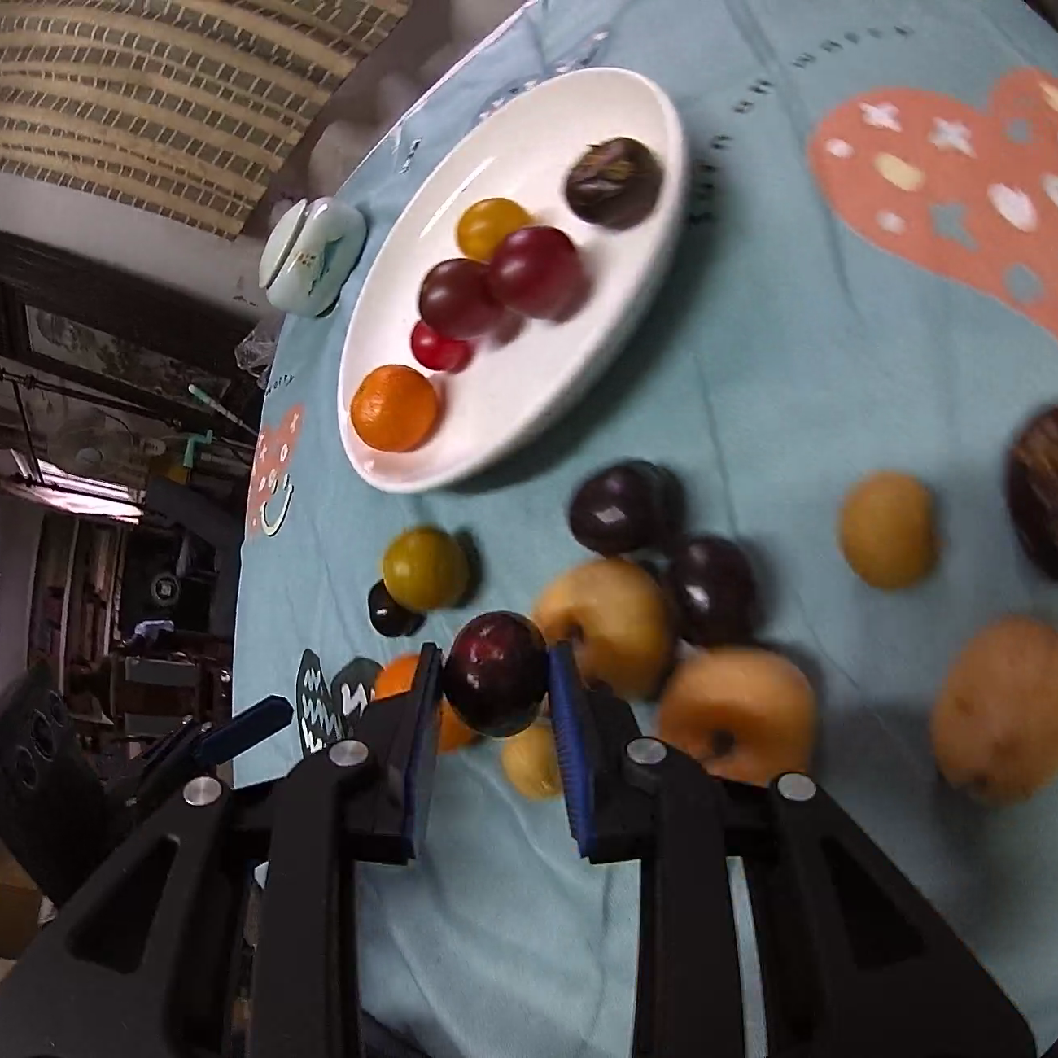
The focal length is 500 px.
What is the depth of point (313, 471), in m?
0.385
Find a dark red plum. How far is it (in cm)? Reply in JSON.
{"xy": [494, 686], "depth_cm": 10.8}
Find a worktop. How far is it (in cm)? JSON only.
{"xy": [789, 343], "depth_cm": 12.7}
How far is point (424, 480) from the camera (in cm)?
20.1
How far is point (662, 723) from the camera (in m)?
0.116
